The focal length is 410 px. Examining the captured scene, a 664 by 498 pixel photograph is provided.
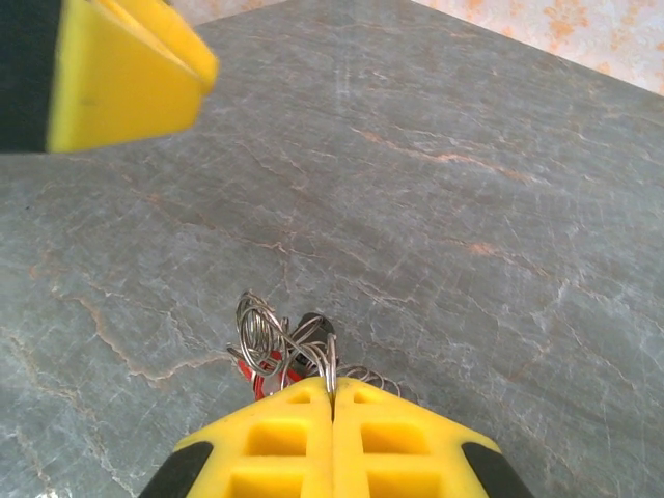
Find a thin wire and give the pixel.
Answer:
(329, 365)

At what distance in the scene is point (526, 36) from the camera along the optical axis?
1.814ft

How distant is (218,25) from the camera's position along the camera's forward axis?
0.596m

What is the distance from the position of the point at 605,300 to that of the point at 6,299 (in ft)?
1.346

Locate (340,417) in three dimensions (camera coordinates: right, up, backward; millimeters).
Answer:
(1, -30, -72)

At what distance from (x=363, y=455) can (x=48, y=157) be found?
1.456 feet

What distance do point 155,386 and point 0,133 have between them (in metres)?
0.185

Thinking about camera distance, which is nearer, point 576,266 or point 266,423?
point 266,423

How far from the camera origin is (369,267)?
29.3cm

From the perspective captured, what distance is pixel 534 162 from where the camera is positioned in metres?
0.373

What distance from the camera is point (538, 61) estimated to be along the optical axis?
1.670 ft

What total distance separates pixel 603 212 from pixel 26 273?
1.467 feet

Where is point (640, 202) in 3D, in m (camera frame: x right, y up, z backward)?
(0.254, 0.036, -0.335)

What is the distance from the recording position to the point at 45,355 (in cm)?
24.9

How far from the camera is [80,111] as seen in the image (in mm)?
91

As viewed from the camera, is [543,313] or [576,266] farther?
[576,266]

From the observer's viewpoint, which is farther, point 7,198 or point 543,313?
point 7,198

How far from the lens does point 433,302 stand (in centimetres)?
27.3
